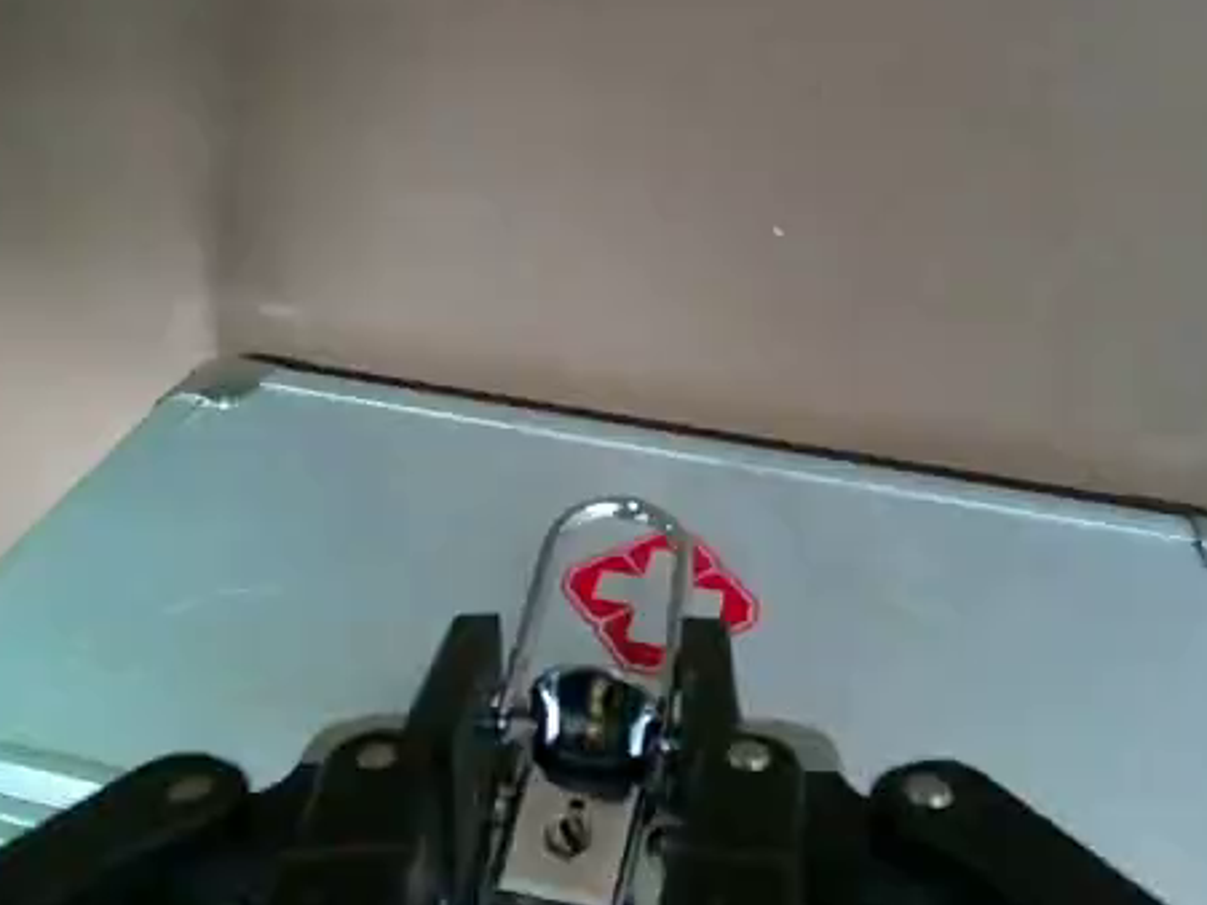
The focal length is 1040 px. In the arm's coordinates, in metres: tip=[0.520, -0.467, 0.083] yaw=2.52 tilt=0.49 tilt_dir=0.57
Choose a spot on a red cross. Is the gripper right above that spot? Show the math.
Red cross: at (657, 598)
Where the gripper would land: (594, 672)
Gap right in the picture ≈ 0.004 m
Gap up in the picture ≈ -0.012 m, after correcting for the viewing angle (in raw pixels, the point is above the landing spot)
Picture right, in the arm's axes = (cos(yaw), sin(yaw)) = (cos(2.52), sin(2.52)) = (-0.813, 0.582)
Picture up, in the arm's axes = (-sin(yaw), cos(yaw)) = (-0.582, -0.813)
Move = gap right * picture right + gap up * picture up = 0.004 * (-0.813, 0.582) + (-0.012) * (-0.582, -0.813) = (0.004, 0.012) m
New position = tip + move = (0.520, -0.467) + (0.004, 0.012) = (0.524, -0.455) m
Length of the move = sqrt(0.004^2 + 0.012^2) = 0.013 m
Lined up (within 0.02 m)? 0.013 < 0.02, so yes
